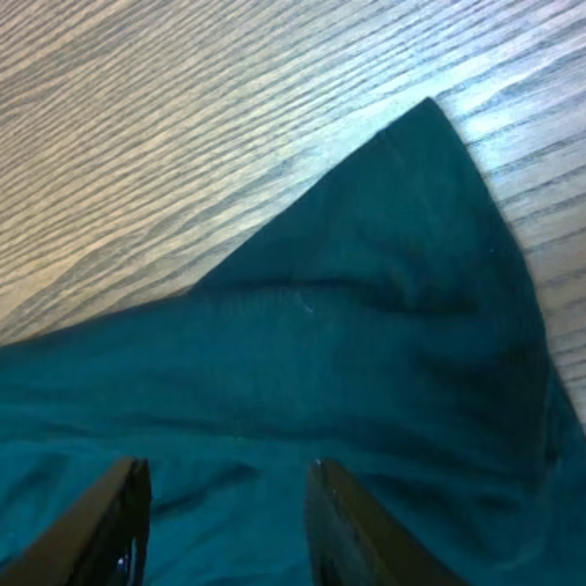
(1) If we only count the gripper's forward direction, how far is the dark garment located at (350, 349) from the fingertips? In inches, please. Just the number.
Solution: 4.1
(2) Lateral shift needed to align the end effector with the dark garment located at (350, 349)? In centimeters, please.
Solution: right by 4.8
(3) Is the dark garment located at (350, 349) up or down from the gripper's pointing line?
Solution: down
